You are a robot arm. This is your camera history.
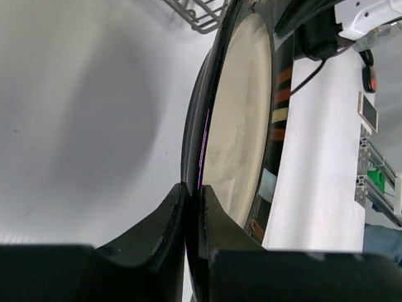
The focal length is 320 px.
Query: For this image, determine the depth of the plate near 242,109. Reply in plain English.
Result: 21.1 centimeters or so.
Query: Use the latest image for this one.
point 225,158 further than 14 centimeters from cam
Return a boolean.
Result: true
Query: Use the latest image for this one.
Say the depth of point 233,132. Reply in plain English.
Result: About 20.7 centimeters.
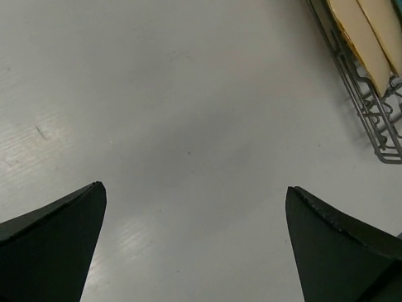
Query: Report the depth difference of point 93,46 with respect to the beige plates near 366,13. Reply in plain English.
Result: by 6.6 centimeters
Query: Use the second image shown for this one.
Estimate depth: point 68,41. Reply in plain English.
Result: Maybe 34.3 centimeters.
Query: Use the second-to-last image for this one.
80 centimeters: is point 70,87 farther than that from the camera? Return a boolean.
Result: false
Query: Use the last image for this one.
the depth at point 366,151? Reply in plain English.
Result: It's about 46.5 centimeters away.
